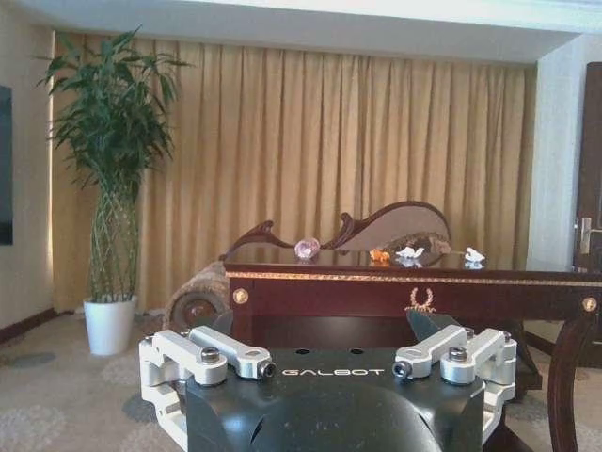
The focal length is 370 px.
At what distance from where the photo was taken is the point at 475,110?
335.6 cm

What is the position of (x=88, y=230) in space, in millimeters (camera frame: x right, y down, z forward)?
(-1789, -3, 3079)

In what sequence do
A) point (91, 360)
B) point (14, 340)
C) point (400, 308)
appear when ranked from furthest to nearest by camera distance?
point (14, 340) → point (91, 360) → point (400, 308)

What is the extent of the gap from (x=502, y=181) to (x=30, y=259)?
4.045 meters

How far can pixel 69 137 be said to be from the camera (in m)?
2.362

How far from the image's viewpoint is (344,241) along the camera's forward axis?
2727 millimetres

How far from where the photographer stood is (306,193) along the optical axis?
127.03 inches

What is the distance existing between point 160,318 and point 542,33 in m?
3.553

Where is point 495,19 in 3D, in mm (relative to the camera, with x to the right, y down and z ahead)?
(1278, -1403, 2442)

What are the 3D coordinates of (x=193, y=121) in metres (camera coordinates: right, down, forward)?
(-0.925, -0.925, 3.121)

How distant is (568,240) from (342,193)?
1.685 meters

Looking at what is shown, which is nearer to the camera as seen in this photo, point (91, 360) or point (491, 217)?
point (91, 360)

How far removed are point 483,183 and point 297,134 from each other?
1.721 meters

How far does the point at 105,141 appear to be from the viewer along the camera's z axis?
2.268 metres

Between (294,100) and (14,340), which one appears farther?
(294,100)

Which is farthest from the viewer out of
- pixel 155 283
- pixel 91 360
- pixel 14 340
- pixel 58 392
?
pixel 155 283

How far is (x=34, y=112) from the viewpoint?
9.192 feet

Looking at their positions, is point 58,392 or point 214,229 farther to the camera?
point 214,229

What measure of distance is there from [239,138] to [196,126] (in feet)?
1.230

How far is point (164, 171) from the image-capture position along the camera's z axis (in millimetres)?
3122

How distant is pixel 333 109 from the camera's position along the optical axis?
10.492ft

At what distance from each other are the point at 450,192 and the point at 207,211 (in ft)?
7.115

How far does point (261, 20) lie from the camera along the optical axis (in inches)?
100.58
